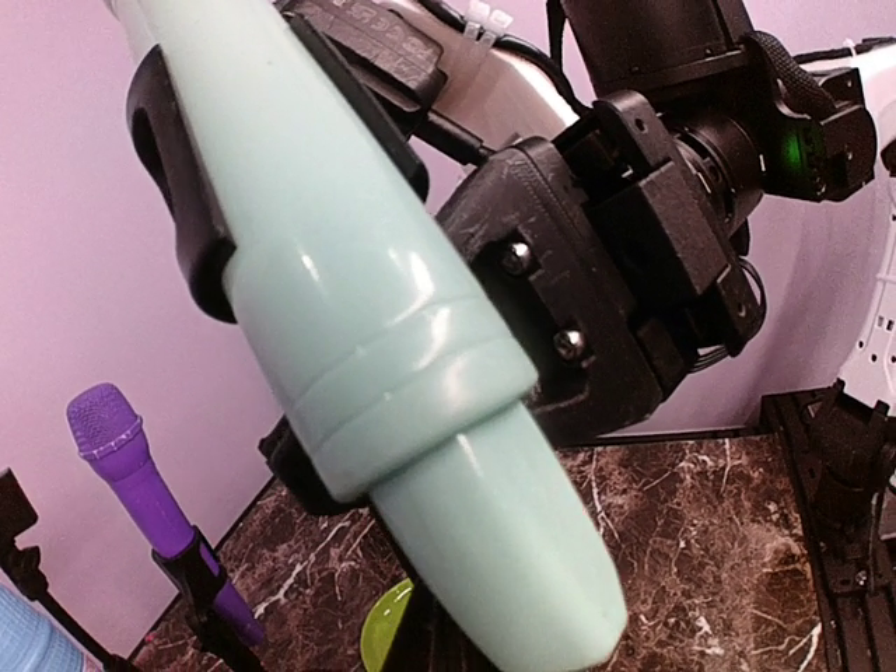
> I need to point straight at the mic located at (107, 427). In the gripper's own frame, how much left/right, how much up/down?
19.9 cm to the left, then 5.8 cm down
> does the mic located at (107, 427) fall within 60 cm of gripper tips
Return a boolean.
true
